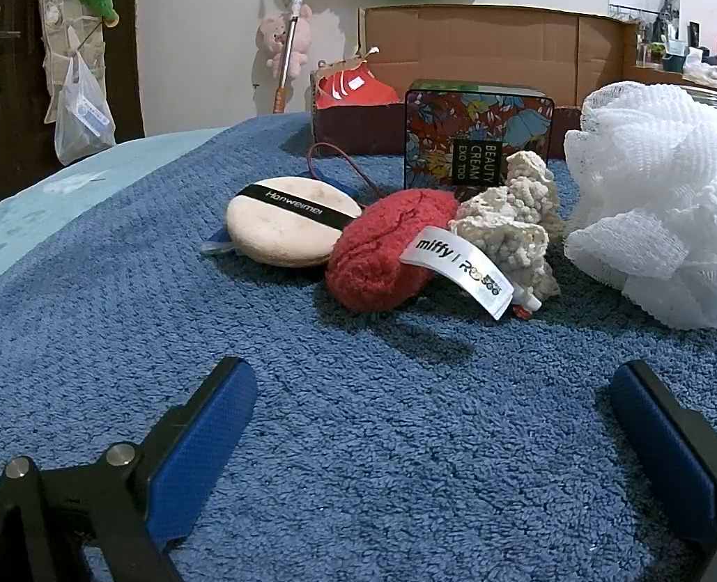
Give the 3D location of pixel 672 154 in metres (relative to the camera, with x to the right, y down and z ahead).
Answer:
(0.092, -0.039, 0.097)

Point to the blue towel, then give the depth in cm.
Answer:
(435, 457), 9.1 cm

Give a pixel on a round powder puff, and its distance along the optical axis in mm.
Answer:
[288, 222], 159 mm

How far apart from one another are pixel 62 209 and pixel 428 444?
345mm

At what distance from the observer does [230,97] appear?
4.596 feet

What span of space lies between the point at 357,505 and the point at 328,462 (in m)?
0.013

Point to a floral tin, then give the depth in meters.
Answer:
(480,142), 0.180 meters

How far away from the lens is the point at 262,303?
0.497ft

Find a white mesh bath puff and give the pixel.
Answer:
(679, 201)

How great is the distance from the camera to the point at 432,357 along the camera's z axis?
0.120m

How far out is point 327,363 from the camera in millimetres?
123

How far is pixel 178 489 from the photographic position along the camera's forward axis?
74 mm

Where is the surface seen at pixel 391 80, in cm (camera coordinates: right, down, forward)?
(3.6, -27.0, 50.6)

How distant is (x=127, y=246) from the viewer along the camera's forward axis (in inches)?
7.95

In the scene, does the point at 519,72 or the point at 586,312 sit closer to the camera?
the point at 586,312

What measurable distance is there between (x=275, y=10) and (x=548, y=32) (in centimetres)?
112.4

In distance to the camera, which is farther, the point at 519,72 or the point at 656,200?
the point at 519,72

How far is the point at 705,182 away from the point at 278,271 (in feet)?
0.509

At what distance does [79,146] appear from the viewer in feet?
3.438

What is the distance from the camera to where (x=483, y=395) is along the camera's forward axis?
10.6 cm

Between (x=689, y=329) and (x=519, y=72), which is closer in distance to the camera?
(x=689, y=329)
